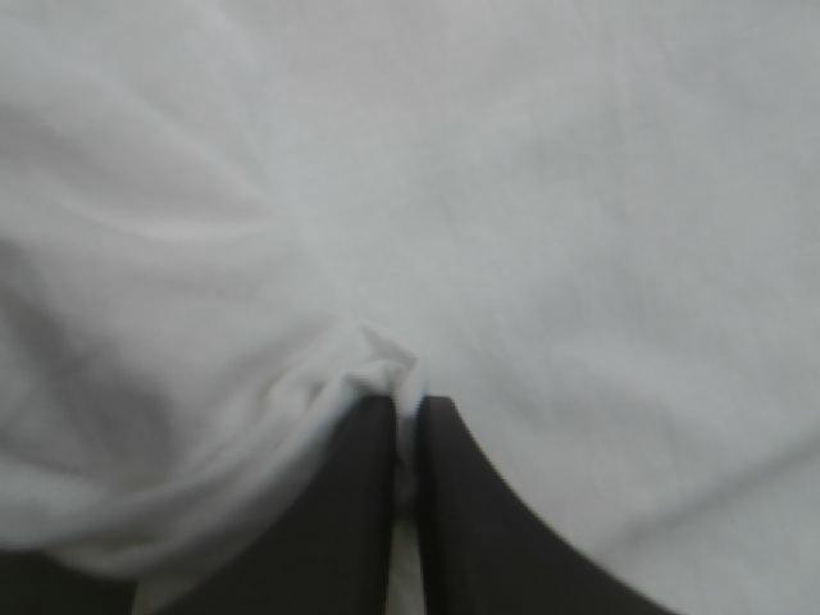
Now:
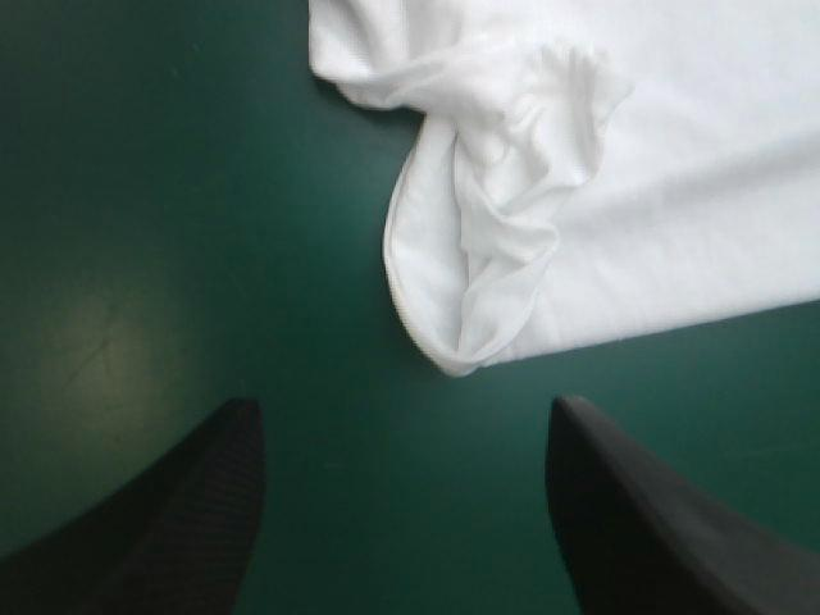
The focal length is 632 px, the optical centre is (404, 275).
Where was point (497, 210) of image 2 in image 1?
out of view
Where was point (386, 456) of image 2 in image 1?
out of view
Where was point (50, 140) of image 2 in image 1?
out of view
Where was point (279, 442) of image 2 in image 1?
out of view
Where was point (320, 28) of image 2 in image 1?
out of view
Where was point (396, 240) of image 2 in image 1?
out of view
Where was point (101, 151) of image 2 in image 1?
out of view
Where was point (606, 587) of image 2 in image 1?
on the gripper
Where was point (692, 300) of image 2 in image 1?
out of view
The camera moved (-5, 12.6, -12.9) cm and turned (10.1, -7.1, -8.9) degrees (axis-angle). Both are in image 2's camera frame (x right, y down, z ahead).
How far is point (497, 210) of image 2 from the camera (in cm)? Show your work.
In image 1: out of view, so can't triangulate
Estimated depth ≈ 24.9 cm
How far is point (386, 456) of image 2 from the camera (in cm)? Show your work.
In image 1: out of view, so can't triangulate
Estimated depth ≈ 26.5 cm
